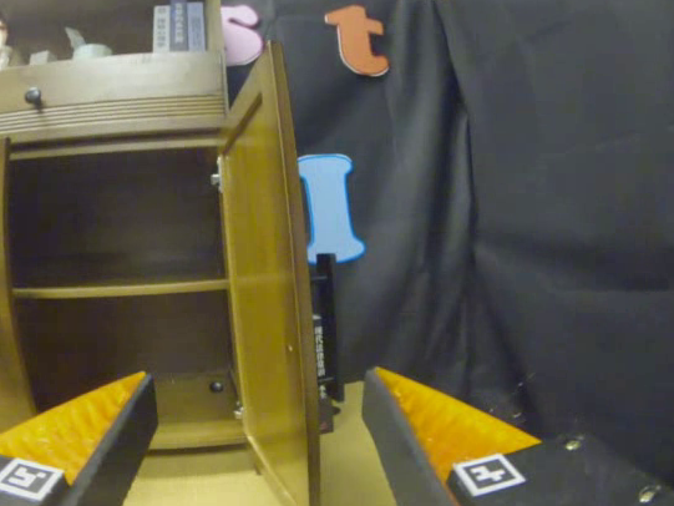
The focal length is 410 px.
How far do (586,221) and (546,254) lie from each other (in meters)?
0.145

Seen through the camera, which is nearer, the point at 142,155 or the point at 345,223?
the point at 142,155

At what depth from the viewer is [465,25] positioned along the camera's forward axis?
3.143 ft

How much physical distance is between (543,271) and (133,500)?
95.8 centimetres

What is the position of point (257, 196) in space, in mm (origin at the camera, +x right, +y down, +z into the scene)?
(-68, -55, 335)

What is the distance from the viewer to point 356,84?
1.010 meters

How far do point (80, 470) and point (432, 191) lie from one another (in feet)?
3.418

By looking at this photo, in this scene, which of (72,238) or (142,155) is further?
(72,238)

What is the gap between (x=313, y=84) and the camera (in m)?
0.956

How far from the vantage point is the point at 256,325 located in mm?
386

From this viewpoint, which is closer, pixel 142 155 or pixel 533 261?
pixel 142 155

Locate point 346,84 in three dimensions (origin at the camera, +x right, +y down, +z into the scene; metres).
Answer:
(0.043, -0.517, 0.998)

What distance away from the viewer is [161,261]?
78.3 centimetres

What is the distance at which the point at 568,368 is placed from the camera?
790mm

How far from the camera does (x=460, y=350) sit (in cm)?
112.8

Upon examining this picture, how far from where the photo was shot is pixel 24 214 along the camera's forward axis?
2.125ft

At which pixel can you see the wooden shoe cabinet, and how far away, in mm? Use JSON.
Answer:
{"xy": [57, 110], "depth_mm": 408}

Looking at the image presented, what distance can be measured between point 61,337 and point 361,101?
1016 mm
